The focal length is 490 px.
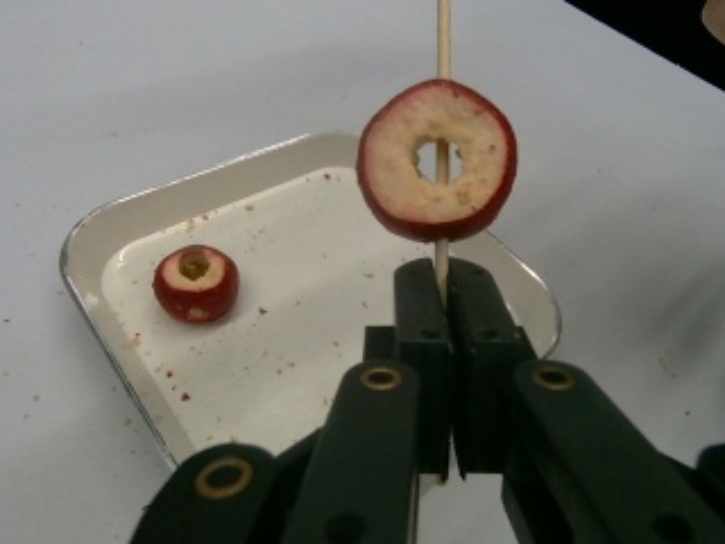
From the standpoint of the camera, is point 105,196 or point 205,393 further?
point 105,196

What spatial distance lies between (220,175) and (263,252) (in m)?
0.040

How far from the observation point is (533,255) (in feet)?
0.780

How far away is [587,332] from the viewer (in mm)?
212

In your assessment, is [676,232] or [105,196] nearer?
[105,196]

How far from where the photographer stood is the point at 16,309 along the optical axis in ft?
0.602

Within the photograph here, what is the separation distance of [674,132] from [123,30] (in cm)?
37.0

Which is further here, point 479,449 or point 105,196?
point 105,196

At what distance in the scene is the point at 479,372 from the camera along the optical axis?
7.3cm

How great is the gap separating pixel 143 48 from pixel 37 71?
0.191 feet

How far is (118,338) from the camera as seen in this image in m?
0.175

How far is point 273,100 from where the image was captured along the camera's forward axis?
0.286 meters

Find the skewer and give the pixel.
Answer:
(445, 44)

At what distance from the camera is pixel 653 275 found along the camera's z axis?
24.0cm

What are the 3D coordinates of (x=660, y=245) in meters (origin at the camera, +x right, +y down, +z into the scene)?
(0.160, -0.014, 0.255)

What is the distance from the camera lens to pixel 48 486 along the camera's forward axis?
149 mm

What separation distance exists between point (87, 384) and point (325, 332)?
8.2cm

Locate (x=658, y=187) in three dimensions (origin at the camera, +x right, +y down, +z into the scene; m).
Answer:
(0.180, -0.052, 0.288)
